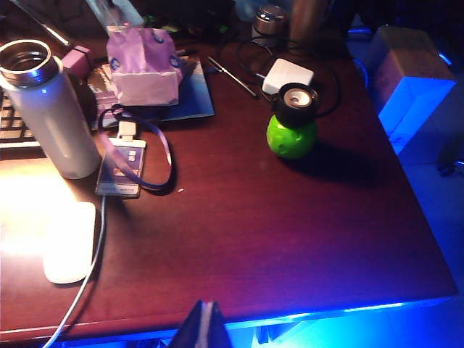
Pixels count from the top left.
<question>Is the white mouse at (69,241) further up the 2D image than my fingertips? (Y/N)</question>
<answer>Y</answer>
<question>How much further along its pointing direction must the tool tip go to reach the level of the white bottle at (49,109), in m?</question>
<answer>0.303 m</answer>
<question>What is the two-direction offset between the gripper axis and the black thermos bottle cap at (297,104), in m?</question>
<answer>right: 0.092 m, down: 0.062 m</answer>
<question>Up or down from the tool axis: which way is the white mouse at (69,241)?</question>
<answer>down</answer>
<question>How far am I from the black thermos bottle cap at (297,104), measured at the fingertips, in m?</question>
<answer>0.419 m</answer>
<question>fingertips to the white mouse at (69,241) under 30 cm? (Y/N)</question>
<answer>N</answer>
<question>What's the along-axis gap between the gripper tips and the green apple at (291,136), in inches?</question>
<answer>15.9 in</answer>
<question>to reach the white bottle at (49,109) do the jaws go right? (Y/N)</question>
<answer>N</answer>
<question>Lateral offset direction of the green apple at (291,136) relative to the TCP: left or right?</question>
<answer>right</answer>
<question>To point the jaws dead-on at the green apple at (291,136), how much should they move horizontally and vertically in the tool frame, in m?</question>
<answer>right: 0.087 m, down: 0.113 m</answer>
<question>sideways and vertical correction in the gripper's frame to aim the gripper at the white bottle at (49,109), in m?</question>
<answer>left: 0.211 m, down: 0.040 m</answer>
